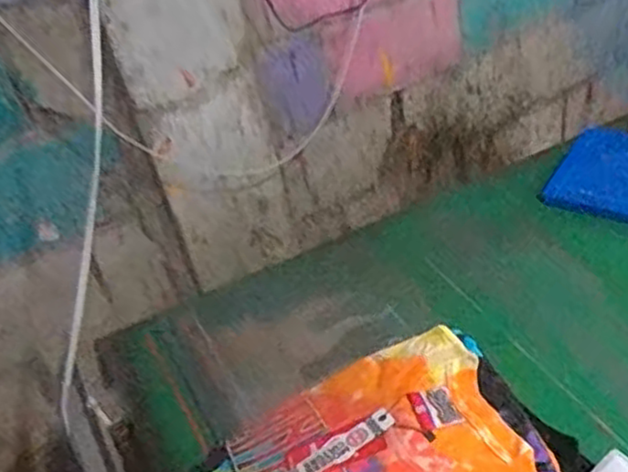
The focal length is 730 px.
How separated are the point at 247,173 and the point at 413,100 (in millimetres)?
565

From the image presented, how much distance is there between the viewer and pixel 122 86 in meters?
1.55

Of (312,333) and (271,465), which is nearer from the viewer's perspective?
(271,465)

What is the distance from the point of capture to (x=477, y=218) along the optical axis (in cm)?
103.3

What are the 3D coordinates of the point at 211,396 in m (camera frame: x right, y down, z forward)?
(-0.122, 0.194, 0.887)

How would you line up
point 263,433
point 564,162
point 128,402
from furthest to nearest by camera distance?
point 564,162 > point 128,402 > point 263,433

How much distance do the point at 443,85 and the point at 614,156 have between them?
97.1 cm

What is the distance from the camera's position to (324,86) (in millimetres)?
1811

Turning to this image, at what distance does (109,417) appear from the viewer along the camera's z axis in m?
0.88

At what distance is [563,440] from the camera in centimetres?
65.8

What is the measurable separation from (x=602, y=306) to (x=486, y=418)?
377mm

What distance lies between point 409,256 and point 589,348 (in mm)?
271

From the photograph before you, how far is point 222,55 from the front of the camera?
1660 mm

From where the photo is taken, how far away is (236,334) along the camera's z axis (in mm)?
956

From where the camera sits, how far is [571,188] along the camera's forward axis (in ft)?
3.44

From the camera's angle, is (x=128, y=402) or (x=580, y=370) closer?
(x=580, y=370)

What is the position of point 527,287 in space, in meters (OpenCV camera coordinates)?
(0.281, 0.066, 0.940)

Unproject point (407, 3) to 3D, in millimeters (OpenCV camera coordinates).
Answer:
(236, -557, 1890)

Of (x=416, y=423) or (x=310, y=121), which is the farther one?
(x=310, y=121)

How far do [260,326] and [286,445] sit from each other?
0.33 metres

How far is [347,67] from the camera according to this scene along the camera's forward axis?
1.80 metres

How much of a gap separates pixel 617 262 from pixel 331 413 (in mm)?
510

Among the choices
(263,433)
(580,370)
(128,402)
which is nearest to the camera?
(263,433)
